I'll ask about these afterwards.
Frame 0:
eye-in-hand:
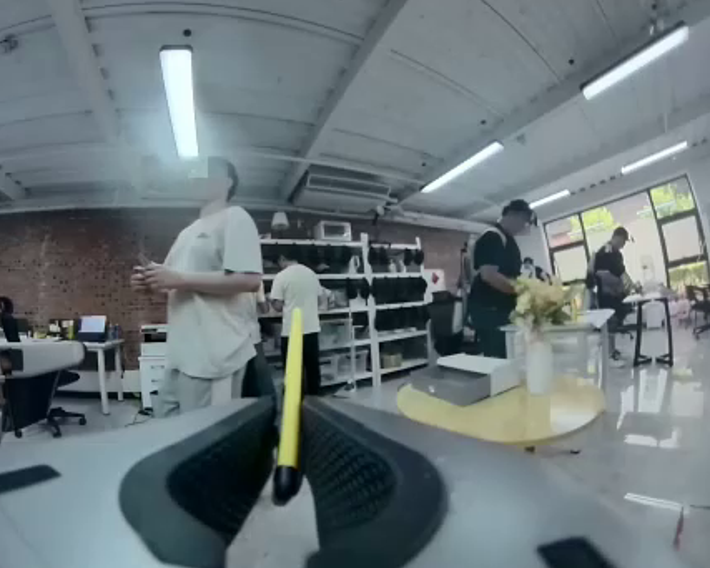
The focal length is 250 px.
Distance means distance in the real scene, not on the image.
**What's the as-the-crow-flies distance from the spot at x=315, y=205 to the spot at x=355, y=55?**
7.5 feet.

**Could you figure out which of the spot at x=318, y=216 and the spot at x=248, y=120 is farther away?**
The spot at x=318, y=216.

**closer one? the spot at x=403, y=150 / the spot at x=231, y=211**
The spot at x=231, y=211.

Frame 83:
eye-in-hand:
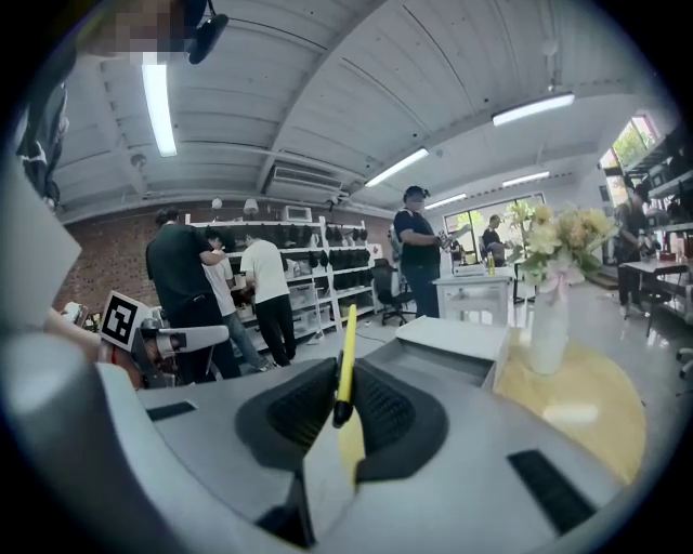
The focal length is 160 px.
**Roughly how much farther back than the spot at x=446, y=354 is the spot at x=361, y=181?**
9.3 feet.

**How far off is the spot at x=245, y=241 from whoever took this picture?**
6.6 feet.

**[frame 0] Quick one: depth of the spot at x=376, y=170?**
10.7 feet.

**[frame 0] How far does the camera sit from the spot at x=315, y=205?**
12.1 feet.

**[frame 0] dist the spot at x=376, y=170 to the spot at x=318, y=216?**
3.8 feet.

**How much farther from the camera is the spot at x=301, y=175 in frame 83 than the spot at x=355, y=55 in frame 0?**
2.7 feet.

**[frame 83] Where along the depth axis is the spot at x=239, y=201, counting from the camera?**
8.1 feet.

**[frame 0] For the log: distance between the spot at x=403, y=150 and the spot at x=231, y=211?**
9.6 feet.

